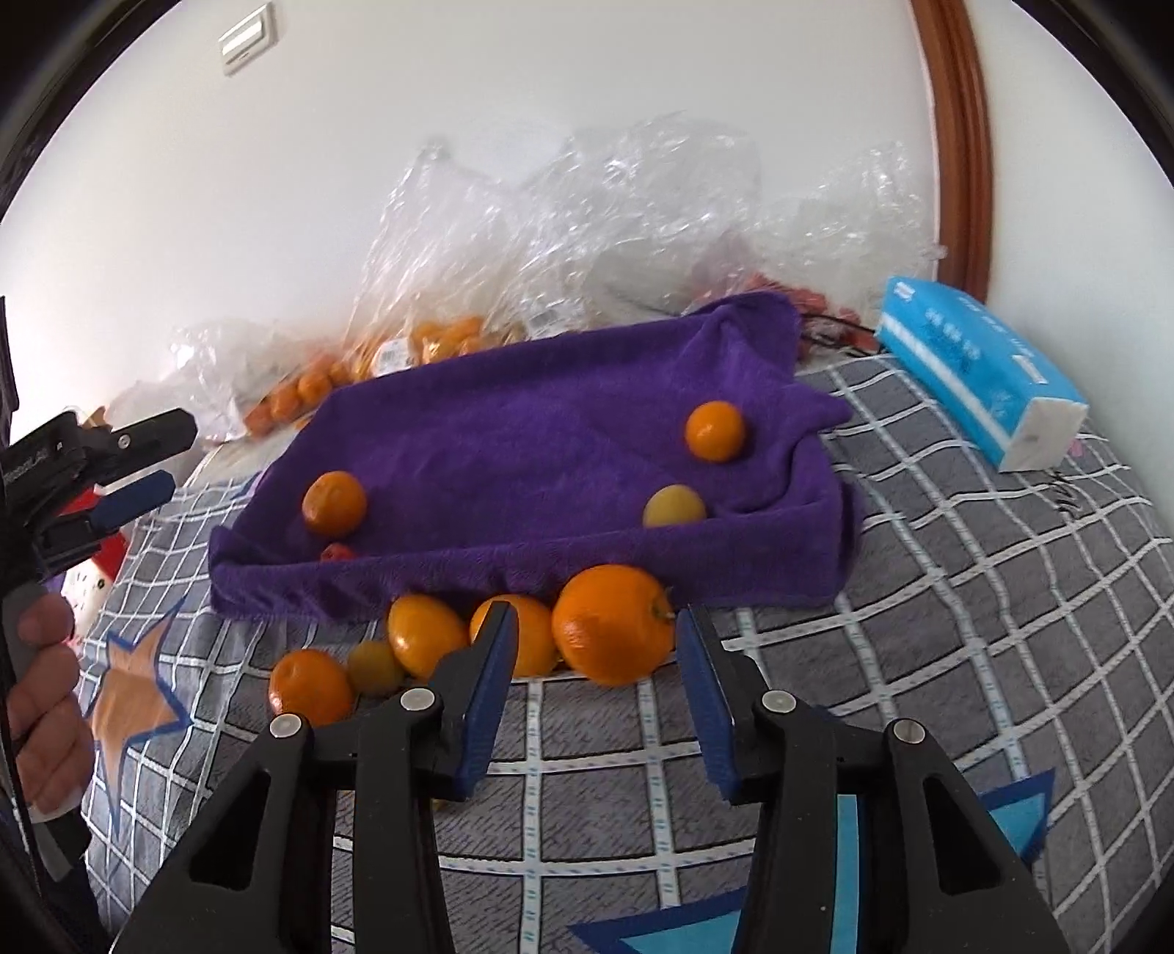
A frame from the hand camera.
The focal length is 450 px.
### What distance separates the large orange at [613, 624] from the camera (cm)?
14.2 cm

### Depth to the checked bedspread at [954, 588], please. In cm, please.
14.5 cm

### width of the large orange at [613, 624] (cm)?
4.1 cm

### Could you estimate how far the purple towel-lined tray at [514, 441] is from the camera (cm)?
28.3 cm

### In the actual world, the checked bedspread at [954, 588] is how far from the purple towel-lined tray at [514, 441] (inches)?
10.1 in

